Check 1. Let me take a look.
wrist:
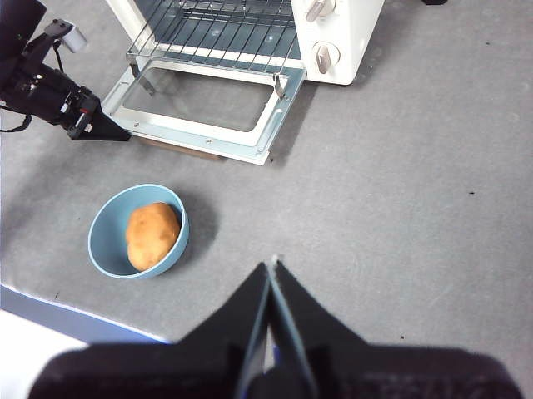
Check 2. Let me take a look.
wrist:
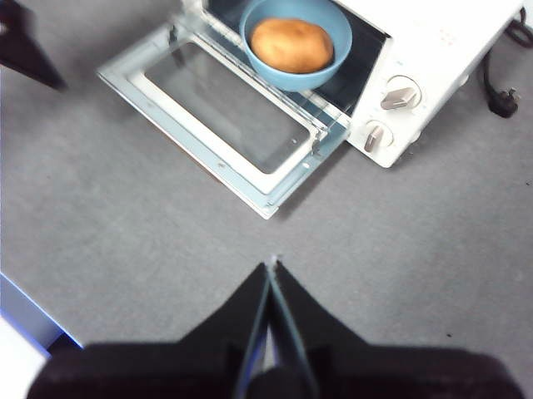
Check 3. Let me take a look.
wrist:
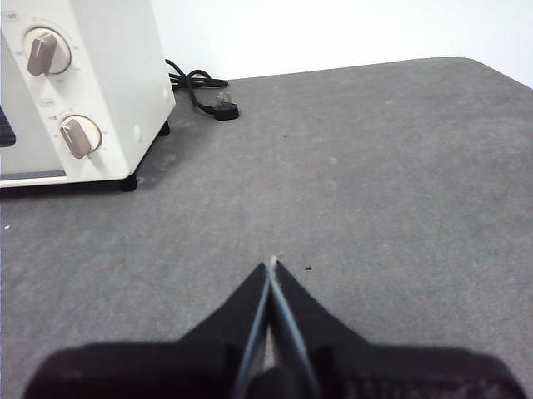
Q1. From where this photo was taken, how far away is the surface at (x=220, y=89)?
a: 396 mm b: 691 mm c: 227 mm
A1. b

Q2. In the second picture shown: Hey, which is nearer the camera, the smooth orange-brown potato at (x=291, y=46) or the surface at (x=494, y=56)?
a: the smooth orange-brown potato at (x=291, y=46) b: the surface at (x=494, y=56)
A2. a

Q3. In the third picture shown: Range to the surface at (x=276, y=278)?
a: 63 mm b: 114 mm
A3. b

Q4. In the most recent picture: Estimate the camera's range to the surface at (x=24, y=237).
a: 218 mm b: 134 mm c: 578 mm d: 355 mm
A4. d

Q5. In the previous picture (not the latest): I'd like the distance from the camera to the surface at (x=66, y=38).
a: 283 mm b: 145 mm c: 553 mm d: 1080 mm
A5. c

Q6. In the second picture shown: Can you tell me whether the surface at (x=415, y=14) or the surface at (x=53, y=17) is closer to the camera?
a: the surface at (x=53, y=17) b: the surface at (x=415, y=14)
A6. b

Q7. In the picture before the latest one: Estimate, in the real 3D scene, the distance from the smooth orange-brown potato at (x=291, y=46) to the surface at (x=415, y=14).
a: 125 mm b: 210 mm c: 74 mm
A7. a

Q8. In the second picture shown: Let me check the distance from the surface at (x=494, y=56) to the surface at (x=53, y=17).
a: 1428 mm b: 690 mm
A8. b

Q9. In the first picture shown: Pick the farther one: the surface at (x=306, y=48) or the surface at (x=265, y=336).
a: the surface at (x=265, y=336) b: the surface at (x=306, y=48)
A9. b

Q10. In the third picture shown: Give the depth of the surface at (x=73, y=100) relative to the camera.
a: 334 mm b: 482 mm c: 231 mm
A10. a

